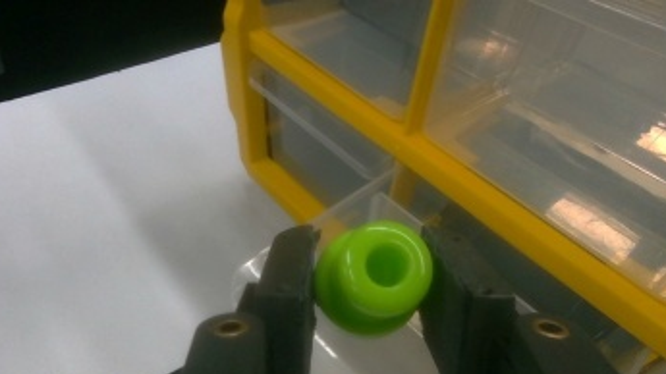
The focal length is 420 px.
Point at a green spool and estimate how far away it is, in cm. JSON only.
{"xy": [390, 247], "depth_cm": 8.7}
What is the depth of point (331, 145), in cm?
21.6
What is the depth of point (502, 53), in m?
0.14
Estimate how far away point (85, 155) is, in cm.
33.7
